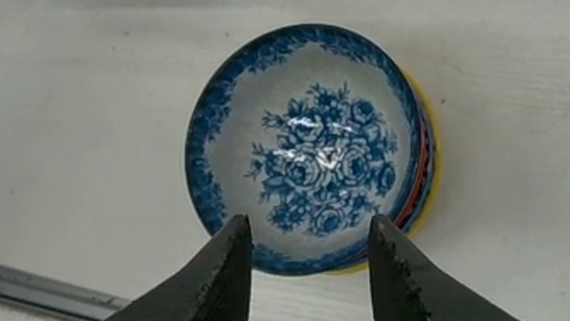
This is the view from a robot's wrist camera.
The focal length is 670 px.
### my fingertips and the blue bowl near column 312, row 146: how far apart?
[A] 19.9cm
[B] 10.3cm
[A]

